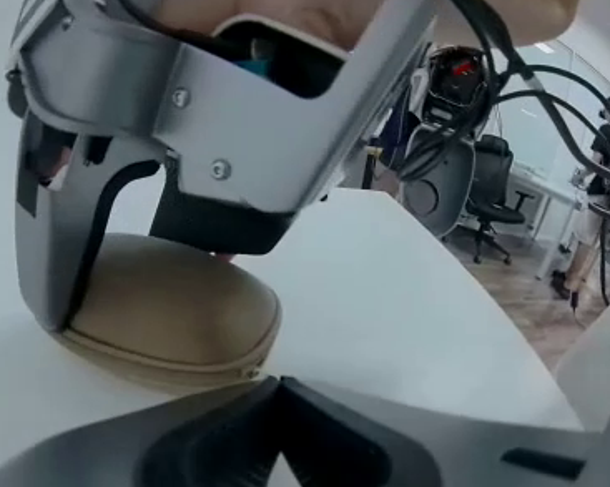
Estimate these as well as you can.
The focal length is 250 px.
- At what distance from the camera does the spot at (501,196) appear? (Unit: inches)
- 92.3 inches
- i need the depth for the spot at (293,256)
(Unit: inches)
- 9.8 inches
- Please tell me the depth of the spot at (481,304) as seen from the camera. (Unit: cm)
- 21.1 centimeters
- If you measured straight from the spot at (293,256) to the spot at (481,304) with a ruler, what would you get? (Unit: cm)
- 18.7 centimeters
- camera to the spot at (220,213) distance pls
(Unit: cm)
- 14.2 centimeters
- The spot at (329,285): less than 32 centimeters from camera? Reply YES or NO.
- YES
